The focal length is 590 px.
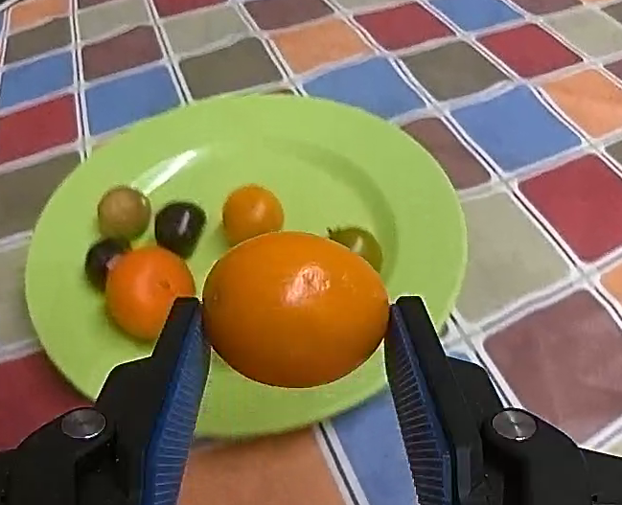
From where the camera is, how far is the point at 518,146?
0.346m

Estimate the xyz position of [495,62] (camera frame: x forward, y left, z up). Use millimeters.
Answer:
(410, -140, 138)

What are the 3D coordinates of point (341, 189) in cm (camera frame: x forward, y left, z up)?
(32.2, -1.7, 3.4)

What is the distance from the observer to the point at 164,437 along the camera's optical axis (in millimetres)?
85

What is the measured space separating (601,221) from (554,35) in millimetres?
213

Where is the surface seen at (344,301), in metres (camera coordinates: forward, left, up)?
(0.111, -0.006, -0.009)

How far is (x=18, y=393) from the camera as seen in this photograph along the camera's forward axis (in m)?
0.250

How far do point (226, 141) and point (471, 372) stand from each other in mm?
274

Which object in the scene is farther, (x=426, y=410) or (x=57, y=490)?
(x=426, y=410)

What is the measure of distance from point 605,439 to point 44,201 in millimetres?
328

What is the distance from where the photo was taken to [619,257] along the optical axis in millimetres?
284

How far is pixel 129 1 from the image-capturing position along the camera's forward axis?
52.2cm

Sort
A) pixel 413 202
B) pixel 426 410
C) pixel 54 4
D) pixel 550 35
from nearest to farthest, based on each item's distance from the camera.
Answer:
pixel 426 410 → pixel 413 202 → pixel 550 35 → pixel 54 4

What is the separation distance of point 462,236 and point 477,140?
10.4 centimetres

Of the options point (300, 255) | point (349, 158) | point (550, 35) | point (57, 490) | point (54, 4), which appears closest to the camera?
point (57, 490)

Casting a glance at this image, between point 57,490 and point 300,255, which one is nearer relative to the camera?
point 57,490

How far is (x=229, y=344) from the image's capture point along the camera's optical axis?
115mm

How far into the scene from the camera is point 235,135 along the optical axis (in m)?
0.345

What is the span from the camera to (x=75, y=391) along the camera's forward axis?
25.3 centimetres

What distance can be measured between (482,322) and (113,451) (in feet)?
0.709

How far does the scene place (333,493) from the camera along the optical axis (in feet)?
0.719

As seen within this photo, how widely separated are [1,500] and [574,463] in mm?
78

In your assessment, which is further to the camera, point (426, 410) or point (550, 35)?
point (550, 35)
